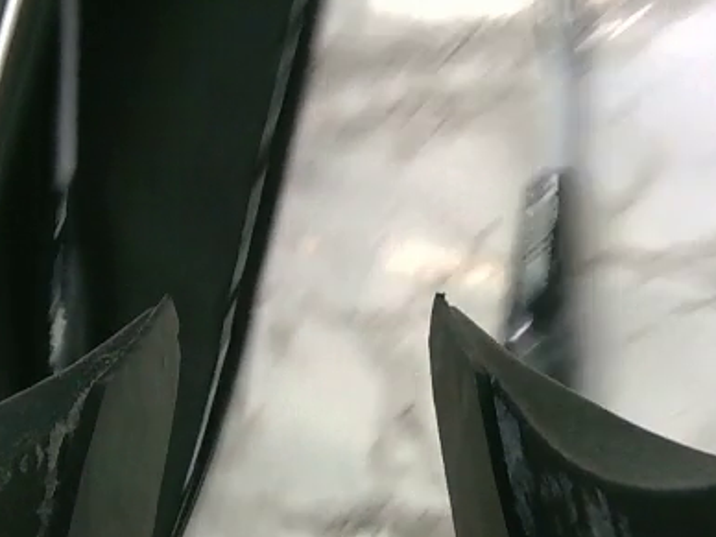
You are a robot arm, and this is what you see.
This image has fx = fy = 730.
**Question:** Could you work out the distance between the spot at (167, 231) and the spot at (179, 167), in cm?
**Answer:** 3 centimeters.

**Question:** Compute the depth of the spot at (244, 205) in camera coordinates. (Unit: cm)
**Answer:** 27 centimeters.

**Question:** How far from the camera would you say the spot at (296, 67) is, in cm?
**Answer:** 25 centimeters.

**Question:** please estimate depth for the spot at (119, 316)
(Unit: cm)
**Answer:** 31 centimeters.

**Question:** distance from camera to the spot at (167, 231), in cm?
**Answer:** 29 centimeters.

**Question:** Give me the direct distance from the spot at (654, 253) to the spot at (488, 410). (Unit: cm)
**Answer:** 14 centimeters.

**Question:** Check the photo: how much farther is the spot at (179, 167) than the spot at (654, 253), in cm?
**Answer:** 7 centimeters.

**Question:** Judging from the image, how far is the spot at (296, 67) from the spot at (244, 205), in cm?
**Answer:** 6 centimeters.

